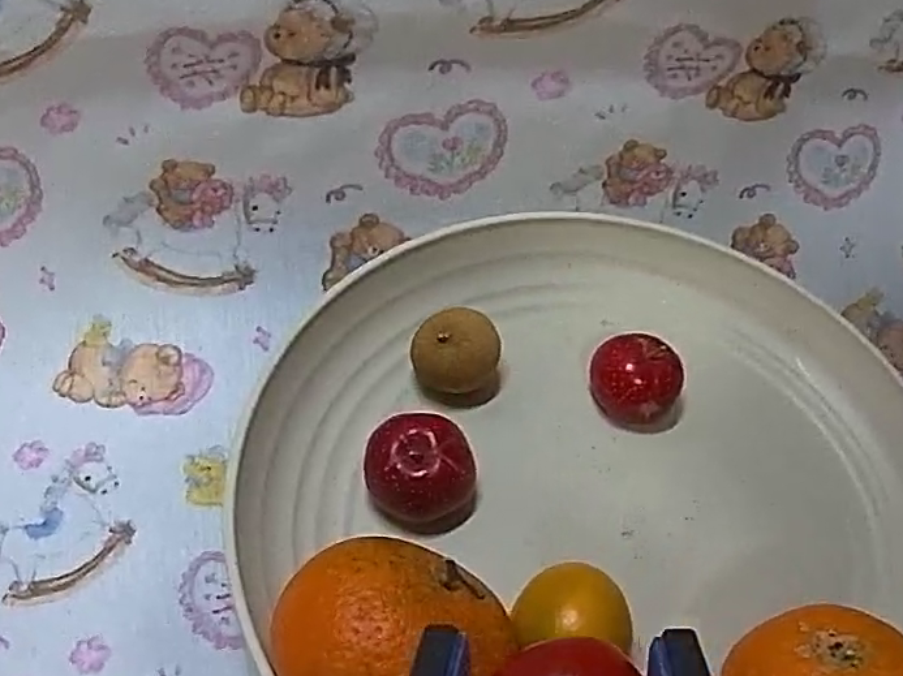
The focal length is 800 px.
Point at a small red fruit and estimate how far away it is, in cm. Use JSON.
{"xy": [421, 464], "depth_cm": 18.6}
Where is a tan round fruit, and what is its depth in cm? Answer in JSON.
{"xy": [458, 347], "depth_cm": 20.8}
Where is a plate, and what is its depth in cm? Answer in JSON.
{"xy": [798, 476], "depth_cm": 22.4}
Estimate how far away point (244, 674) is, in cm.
17.1
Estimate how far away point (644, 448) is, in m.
0.221
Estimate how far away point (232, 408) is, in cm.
21.0
